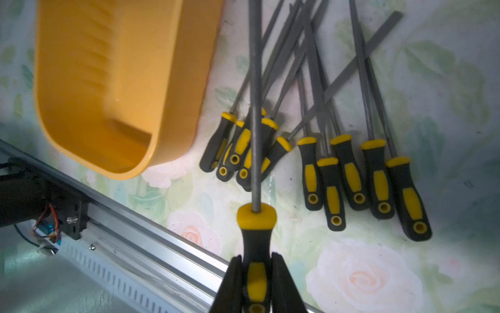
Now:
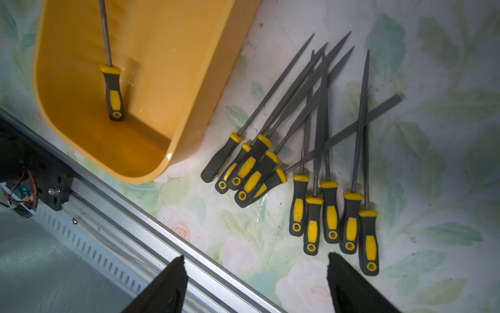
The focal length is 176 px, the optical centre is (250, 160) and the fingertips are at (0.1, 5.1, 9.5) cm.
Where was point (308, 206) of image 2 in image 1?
[321, 170]
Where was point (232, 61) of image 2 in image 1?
[211, 43]
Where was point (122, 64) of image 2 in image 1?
[116, 82]
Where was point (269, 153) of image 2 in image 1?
[264, 120]
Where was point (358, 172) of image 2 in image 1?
[372, 115]
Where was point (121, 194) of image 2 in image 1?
[132, 210]
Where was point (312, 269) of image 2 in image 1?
[346, 251]
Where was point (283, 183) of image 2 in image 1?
[287, 152]
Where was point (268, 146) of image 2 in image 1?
[262, 114]
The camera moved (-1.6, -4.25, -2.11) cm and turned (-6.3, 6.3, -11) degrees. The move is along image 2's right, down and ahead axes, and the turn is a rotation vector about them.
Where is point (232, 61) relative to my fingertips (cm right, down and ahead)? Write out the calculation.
Match in image 1: (211, 43)
Lens distortion: small
Corrected for the turn = (211, 43) rotated by (6.3, -6.3, 11) degrees = (214, 1)
Parallax in y = 1 − 61 = -60 px
Pixels from centre = 1 − 160 = -159 px
Depth = (focal length × move down − pixels from centre × move ahead) / parallax = (176 × (-4.25) − (-159) × (-2.11)) / (-60) = (-748 − 335.49) / (-60) = -1083.49 / (-60) = 18.1 cm
Right of the camera ≈ -1.9 cm
Down from the camera ≈ -9.5 cm
From the fingertips = (right, down, depth) − fingertips = (-1.9, -9.5, 18.1) − (0.1, 5.1, 9.5) = (-2.0, -14.6, 8.6) cm
Would closing now pinch that exact spot? no
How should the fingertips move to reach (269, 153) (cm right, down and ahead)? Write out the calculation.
Match in image 1: (264, 120)
Lens distortion: small
Corrected for the turn = (264, 120) rotated by (6.3, -6.3, 11) degrees = (254, 101)
Parallax in y = 101 − 153 = -52 px
Pixels from centre = 101 − 160 = -59 px
Depth = (focal length × move down − pixels from centre × move ahead) / parallax = (176 × (-4.25) − (-59) × (-2.11)) / (-52) = (-748 − 124.49) / (-52) = -872.49 / (-52) = 16.8 cm
Right of the camera = (x − centre x) × depth / focal length = (269 − 250) × 16.8 / 176 = 1.8 cm
Down from the camera = (y − centre y) × depth / focal length = (153 − 160) × 16.8 / 176 = -0.7 cm
From the fingertips = (right, down, depth) − fingertips = (1.8, -0.7, 16.8) − (0.1, 5.1, 9.5) = (1.7, -5.8, 7.3) cm
Would closing now pinch that exact spot? no
